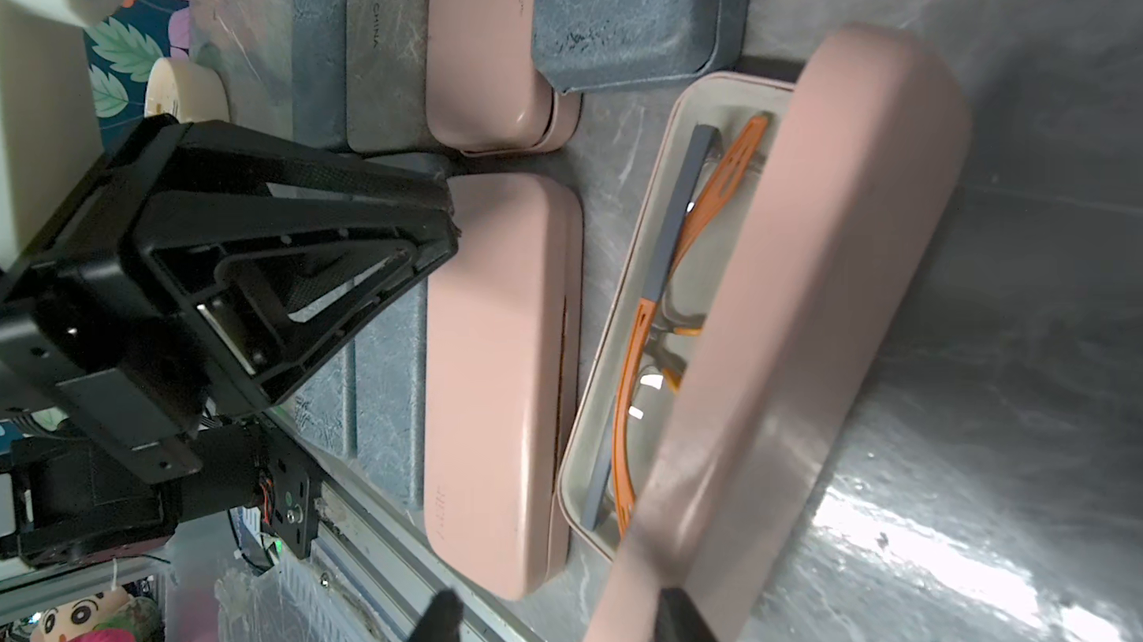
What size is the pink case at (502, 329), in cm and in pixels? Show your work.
True size ≈ 16.0 cm
Opposite edges: (492, 592), (508, 174)
Apparent size = √((508 - 492)² + (592 - 174)²) = 418 px
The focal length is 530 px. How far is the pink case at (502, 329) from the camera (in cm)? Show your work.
Depth = focal length × true size / apparent size = 530 × 16.0 / 418 = 20.3 cm
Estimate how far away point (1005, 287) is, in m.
0.132
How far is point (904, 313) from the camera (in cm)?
14.6
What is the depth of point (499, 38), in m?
0.202
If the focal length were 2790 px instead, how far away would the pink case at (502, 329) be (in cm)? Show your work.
Depth = focal length × true size / apparent size = 2790 × 16.0 / 418 = 106.8 cm
